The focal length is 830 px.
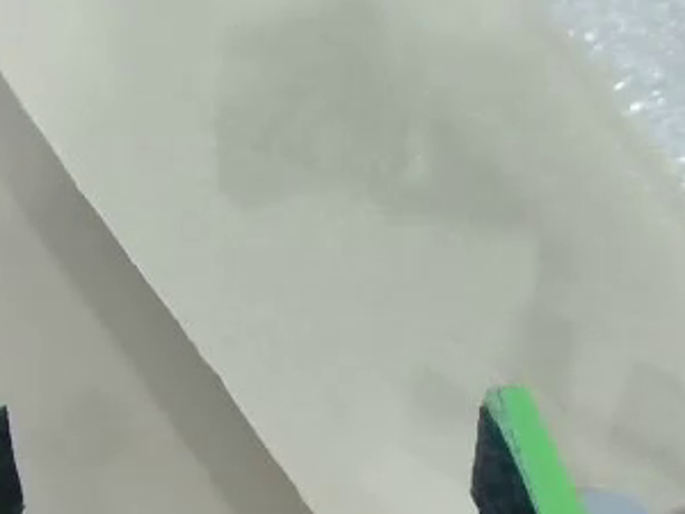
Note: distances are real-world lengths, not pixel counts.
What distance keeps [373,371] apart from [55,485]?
12.4 centimetres

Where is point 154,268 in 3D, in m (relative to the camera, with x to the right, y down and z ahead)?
(-0.052, 0.003, 0.227)

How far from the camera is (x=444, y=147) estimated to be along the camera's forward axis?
17.7cm

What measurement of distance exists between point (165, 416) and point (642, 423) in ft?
0.487

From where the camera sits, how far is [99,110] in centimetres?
21.8

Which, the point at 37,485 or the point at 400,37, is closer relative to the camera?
the point at 400,37

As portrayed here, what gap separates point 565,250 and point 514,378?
3.3cm

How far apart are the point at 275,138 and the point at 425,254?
0.045 meters

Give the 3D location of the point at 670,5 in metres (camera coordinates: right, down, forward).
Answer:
(0.109, -0.078, 0.248)

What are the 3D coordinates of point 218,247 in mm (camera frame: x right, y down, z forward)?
(-32, -2, 214)

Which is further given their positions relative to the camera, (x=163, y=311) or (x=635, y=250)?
(x=163, y=311)

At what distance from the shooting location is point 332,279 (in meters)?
0.201

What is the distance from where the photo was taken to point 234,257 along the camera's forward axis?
0.213 m

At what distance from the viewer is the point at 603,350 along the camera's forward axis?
0.174 metres

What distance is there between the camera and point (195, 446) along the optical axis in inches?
10.13

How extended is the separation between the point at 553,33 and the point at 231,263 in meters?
0.101

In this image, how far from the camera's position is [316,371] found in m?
0.212

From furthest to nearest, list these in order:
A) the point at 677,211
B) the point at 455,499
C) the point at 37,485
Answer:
1. the point at 37,485
2. the point at 455,499
3. the point at 677,211

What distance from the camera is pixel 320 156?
7.54 inches

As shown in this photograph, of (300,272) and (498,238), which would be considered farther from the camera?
(300,272)

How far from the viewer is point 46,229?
0.846 ft

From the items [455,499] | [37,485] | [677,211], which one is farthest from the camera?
[37,485]

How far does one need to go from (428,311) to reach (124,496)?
129 mm
